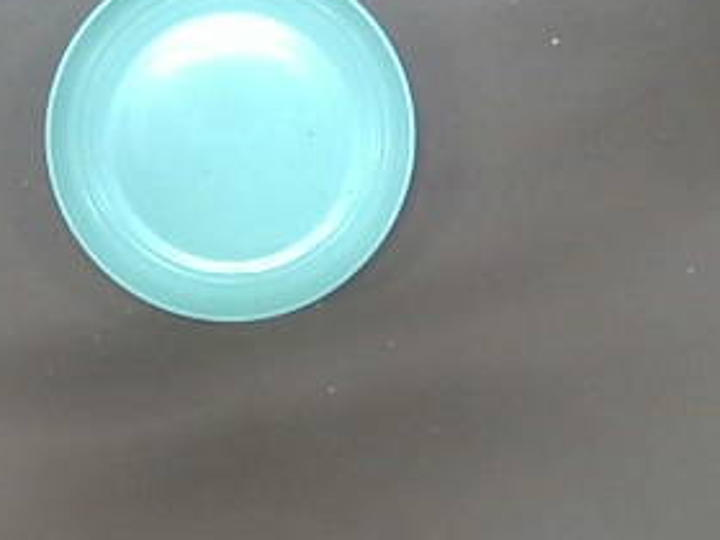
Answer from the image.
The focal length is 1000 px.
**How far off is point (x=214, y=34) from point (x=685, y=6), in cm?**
about 26.3 centimetres

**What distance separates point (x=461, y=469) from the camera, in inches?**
about 24.0 inches

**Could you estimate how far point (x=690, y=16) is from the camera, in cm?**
about 57.7 centimetres

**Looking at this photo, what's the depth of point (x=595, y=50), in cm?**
about 57.3 centimetres

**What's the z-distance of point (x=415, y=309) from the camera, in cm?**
about 58.8 centimetres

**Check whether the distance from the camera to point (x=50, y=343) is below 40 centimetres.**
no

